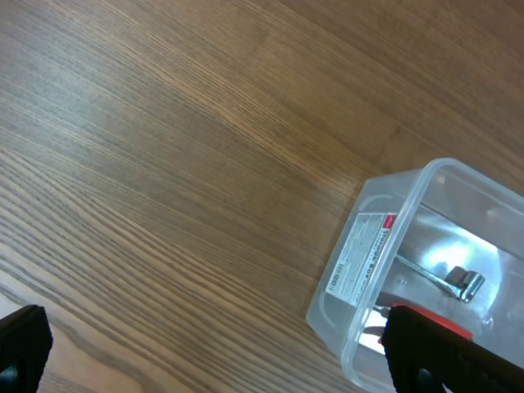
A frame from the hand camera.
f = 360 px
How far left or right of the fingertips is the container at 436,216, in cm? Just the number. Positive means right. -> +22.8
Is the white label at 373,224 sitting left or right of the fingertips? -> right
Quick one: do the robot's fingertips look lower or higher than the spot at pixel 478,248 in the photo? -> lower
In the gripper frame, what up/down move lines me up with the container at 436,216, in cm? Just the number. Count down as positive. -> +10.9
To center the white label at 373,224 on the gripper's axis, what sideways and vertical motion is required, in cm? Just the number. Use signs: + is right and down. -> +13.0, +7.8
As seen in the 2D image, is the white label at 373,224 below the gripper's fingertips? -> no
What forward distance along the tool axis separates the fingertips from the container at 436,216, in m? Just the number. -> 0.254
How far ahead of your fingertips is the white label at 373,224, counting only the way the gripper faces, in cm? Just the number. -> 18.6
